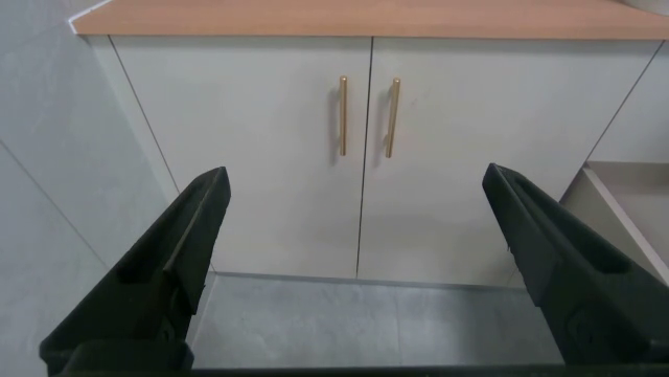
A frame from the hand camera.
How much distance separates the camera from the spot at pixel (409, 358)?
92.9 cm.
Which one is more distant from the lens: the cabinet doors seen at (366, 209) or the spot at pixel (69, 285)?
The cabinet doors seen at (366, 209).
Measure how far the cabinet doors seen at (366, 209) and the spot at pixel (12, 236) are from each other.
60.3 cm.
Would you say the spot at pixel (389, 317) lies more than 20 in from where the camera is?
Yes.
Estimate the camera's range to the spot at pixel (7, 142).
42.4 cm.
